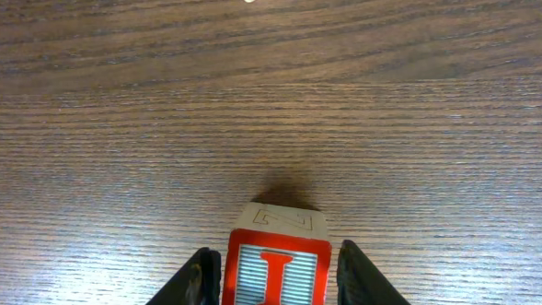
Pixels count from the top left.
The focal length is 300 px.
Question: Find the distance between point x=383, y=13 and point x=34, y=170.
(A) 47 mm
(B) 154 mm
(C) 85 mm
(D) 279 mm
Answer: B

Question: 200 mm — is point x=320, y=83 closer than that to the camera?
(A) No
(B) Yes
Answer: B

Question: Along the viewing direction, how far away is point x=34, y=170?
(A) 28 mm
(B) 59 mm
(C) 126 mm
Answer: C

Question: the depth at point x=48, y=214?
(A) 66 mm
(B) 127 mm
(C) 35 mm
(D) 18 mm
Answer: B

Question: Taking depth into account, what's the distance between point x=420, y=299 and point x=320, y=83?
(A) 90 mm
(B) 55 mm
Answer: A

